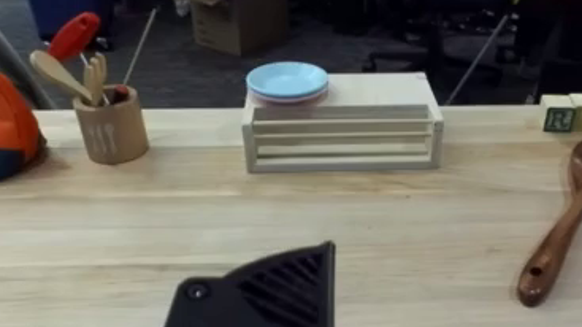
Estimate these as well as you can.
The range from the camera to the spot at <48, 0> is 331.2 centimeters.
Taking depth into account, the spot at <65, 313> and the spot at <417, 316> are 24.7 centimeters apart.
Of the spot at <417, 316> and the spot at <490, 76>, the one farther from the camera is the spot at <490, 76>.
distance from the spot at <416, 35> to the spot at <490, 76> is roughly 49.2 centimeters
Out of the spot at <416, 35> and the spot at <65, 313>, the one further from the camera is the spot at <416, 35>.
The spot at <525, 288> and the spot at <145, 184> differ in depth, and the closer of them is the spot at <525, 288>.
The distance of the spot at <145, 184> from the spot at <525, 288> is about 34.8 centimeters.
